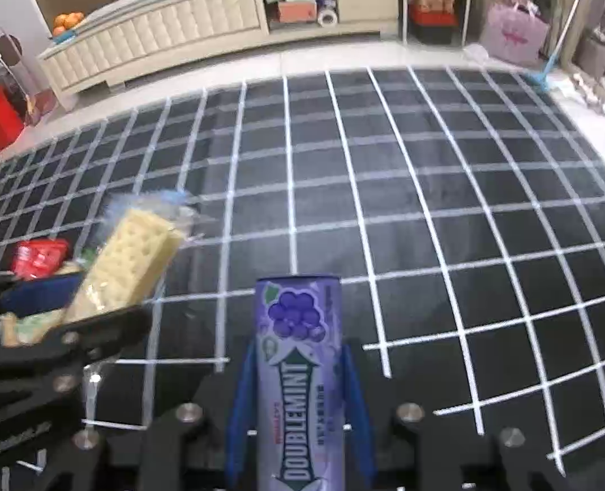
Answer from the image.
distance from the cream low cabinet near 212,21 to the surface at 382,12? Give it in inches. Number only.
29.7

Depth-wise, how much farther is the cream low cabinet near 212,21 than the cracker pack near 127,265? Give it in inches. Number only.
43.3

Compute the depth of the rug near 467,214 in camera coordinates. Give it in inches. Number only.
9.8

